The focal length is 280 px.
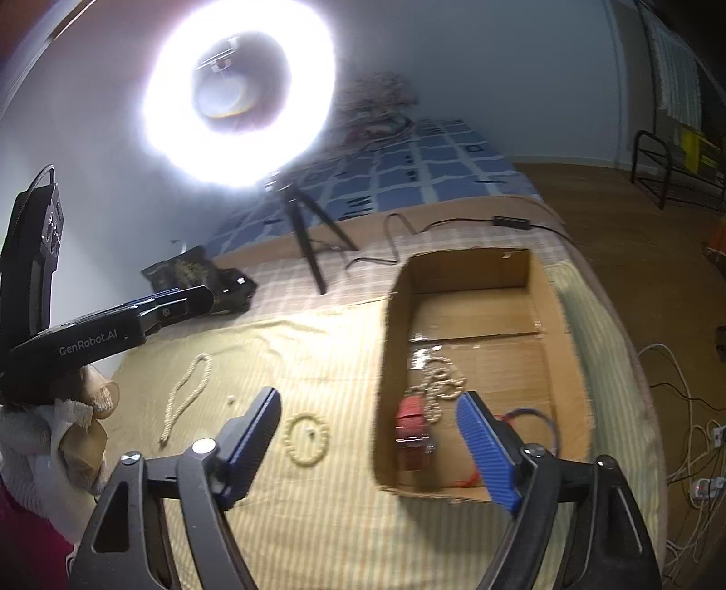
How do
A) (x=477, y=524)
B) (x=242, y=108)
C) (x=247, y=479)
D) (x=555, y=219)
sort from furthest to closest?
(x=555, y=219), (x=242, y=108), (x=477, y=524), (x=247, y=479)

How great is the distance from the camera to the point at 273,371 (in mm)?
359

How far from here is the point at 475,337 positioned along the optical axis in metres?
0.30

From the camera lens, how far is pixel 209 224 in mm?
870

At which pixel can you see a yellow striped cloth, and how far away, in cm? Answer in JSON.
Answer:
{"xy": [318, 513], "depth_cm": 22.2}

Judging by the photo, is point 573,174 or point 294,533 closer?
point 294,533

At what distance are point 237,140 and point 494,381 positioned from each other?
444 millimetres

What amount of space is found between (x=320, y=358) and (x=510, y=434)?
292 mm

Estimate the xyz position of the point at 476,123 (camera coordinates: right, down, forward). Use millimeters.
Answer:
(625, -1079, 1206)

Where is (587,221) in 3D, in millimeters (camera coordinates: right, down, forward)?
(944, -399, 856)

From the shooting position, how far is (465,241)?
423mm

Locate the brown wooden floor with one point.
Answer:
(635, 218)

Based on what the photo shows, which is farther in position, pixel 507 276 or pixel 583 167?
pixel 583 167

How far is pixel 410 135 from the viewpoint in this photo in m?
1.01

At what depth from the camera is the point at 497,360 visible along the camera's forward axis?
0.27 m

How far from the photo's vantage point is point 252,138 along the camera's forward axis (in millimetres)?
304

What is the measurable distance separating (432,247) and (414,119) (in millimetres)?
784

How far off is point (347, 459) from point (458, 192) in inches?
22.88

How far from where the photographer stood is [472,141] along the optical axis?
32.96 inches
